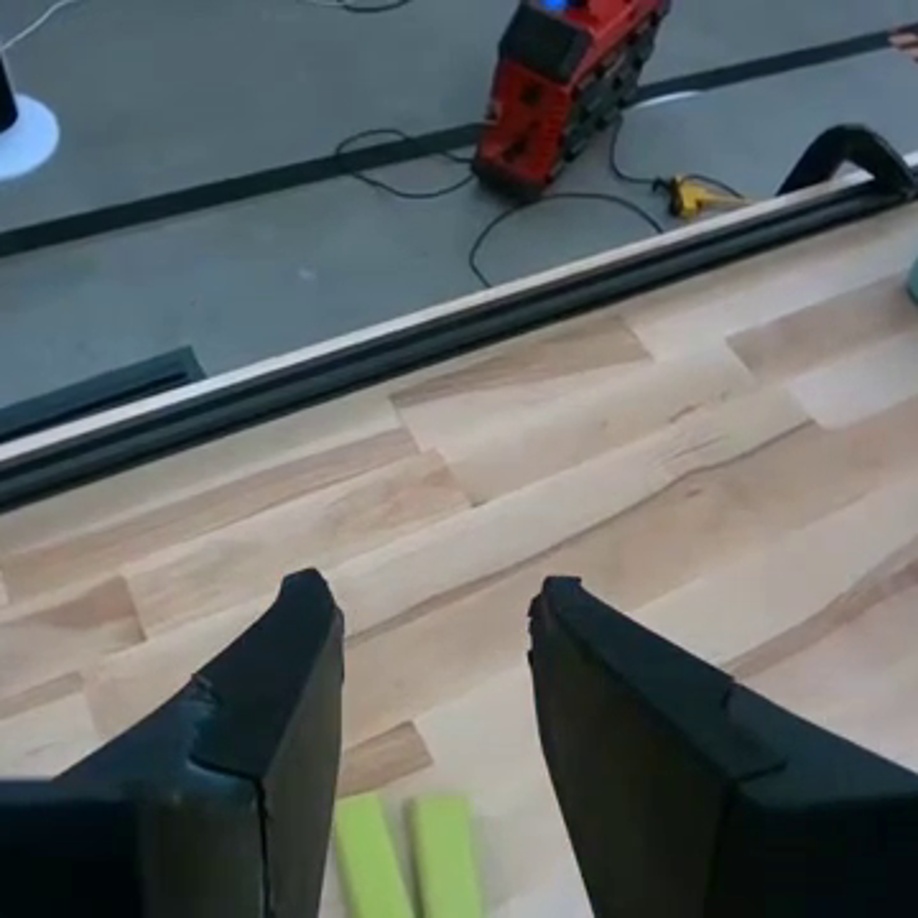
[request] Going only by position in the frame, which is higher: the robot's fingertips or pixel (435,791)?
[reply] the robot's fingertips
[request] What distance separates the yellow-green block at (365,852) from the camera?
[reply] approximately 13.9 inches
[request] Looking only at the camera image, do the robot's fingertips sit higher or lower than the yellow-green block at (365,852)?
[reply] higher
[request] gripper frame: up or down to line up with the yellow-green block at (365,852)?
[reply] down
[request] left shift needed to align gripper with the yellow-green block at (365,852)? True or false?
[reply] true
